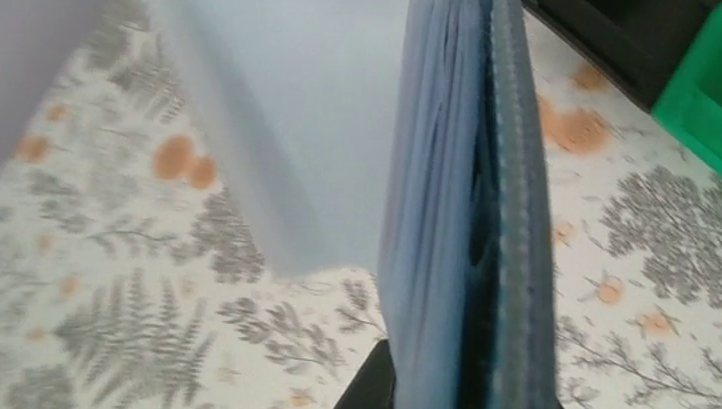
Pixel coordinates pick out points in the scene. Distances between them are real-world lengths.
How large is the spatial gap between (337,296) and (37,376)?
0.264 metres

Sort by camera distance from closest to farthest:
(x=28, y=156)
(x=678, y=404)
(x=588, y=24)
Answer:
(x=678, y=404) → (x=588, y=24) → (x=28, y=156)

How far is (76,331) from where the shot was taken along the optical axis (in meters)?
0.483

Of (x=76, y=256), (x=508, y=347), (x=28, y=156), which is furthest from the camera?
(x=28, y=156)

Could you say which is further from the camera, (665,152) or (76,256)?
(76,256)

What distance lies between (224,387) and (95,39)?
0.392 meters

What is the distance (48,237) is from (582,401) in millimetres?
459

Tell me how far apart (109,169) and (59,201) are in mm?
58

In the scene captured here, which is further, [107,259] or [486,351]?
[107,259]

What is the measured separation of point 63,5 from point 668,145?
23.79 inches

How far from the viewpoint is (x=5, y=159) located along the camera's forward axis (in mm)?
643

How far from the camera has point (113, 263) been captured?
48.8 cm

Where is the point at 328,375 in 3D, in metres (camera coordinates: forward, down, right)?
(0.368, 0.105, -0.018)

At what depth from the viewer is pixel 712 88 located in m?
0.275

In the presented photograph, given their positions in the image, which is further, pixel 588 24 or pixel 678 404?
pixel 588 24

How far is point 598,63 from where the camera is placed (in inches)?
12.19

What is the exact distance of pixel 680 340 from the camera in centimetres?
27.7

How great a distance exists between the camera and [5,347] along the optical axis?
0.515m

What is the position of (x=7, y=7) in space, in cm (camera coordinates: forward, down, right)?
(59.1, -19.2, -33.8)

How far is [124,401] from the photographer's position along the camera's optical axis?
0.438 m

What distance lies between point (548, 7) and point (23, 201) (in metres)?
0.495

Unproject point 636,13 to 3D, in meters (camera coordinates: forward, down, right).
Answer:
(0.337, -0.121, 0.175)

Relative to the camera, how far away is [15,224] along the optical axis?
0.563 meters
